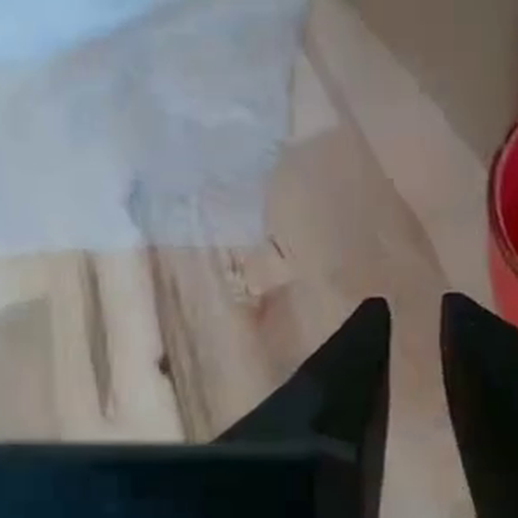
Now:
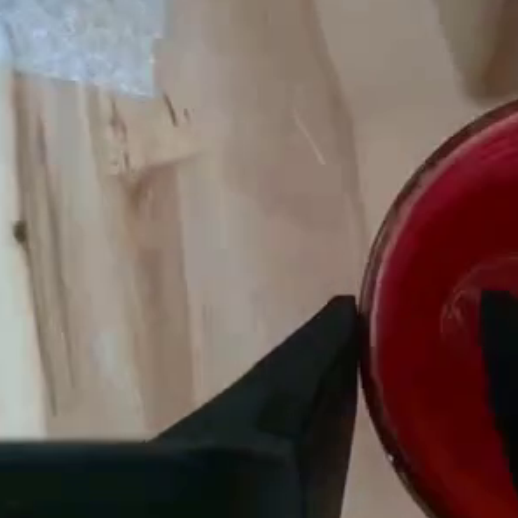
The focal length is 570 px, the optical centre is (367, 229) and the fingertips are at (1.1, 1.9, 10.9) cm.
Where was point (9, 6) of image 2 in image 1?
[142, 204]
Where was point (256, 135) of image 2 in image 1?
[348, 252]
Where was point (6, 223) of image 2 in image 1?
[151, 360]
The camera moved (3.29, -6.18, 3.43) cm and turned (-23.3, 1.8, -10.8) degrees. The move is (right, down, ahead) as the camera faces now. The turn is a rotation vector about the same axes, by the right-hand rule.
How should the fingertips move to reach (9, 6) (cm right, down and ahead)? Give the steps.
In image 1: (142, 204)
Lens distortion: small
Without the rotation = (142, 204) rotated by (23.3, -1.8, 10.8) degrees = (124, -100)
Parallax in x = 124 − 9 = 115 px
Pixels from centre = 124 − 367 = -243 px
Depth = (focal length × move right − pixels from centre × move ahead) ÷ parallax = (570 × 3.29 − (-243) × 3.43) ÷ 115 = (1875.3 − (-833.49)) ÷ 115 = 2708.79 ÷ 115 = 23.6 cm
Right of the camera ≈ -15.0 cm
Down from the camera ≈ -9.4 cm
Offset = (right, down, depth) − fingertips = (-15.0, -9.4, 23.6) − (1.1, 1.9, 10.9) = (-16.1, -11.3, 12.7) cm
Would closing now pinch that exact spot? no
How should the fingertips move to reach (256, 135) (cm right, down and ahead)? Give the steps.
In image 1: (348, 252)
Lens distortion: small
Without the rotation = (348, 252) rotated by (23.3, -1.8, 10.8) degrees = (347, 5)
Parallax in y = 5 − 135 = -130 px
Pixels from centre = 5 − 229 = -224 px
Depth = (focal length × move down − pixels from centre × move ahead) ÷ parallax = (570 × (-6.18) − (-224) × 3.43) ÷ (-130) = (-3522.6 − (-768.32)) ÷ (-130) = -2754.28 ÷ (-130) = 21.2 cm
Right of the camera = (x − centre x) × depth ÷ focal length = (256 − 367) × 21.2 ÷ 570 = -4.1 cm
Down from the camera = (y − centre y) × depth ÷ focal length = (135 − 229) × 21.2 ÷ 570 = -3.5 cm
Offset = (right, down, depth) − fingertips = (-4.1, -3.5, 21.2) − (1.1, 1.9, 10.9) = (-5.2, -5.4, 10.3) cm
Would closing now pinch that exact spot? no
